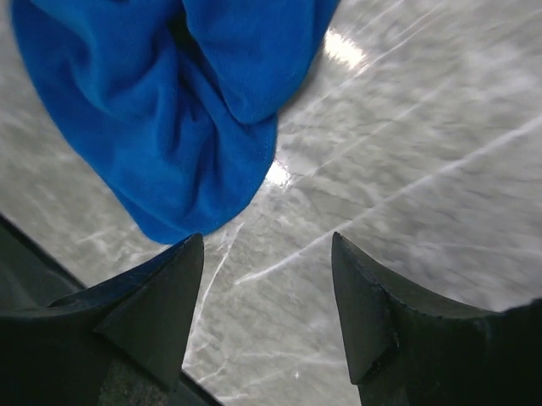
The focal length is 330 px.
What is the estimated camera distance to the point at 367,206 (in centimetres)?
20.9

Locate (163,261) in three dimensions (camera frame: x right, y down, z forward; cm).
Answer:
(-3.7, 2.0, 10.9)

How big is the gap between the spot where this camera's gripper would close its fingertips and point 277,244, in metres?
0.085

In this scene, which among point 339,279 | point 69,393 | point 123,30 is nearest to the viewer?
point 69,393

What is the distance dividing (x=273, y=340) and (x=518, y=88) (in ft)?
0.733

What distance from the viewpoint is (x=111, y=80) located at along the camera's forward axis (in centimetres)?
19.7

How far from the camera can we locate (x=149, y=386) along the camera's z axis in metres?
0.088

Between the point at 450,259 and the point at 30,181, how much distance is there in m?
0.343

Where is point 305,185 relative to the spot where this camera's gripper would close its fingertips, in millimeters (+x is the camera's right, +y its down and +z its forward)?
(23, -29, 69)

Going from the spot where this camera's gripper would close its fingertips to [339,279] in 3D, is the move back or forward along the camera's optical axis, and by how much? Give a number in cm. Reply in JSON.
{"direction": "back", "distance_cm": 2.2}

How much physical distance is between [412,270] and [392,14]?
0.151 metres

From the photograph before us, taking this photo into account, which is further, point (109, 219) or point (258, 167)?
point (109, 219)

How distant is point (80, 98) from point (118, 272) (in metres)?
0.144

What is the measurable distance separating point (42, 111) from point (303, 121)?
0.726 ft

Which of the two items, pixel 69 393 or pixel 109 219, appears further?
pixel 109 219

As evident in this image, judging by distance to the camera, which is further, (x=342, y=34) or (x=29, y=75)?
(x=29, y=75)

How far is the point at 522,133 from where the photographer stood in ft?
0.579

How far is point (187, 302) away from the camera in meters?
0.124

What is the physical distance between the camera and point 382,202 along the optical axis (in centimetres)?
20.6

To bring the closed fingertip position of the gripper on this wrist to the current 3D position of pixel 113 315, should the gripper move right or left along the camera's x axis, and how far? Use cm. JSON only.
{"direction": "left", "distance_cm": 2.9}

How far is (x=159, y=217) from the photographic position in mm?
237

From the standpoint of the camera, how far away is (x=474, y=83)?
178 millimetres

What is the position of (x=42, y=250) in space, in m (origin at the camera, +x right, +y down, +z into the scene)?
(-0.219, 0.046, 0.308)

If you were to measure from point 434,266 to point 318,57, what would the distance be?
0.480 feet

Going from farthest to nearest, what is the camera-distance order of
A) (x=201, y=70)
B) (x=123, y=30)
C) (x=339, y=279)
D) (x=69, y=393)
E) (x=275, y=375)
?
(x=275, y=375)
(x=201, y=70)
(x=123, y=30)
(x=339, y=279)
(x=69, y=393)

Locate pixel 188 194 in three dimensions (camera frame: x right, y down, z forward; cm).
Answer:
(-5.9, -0.5, 22.0)

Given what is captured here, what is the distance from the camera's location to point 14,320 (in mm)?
44
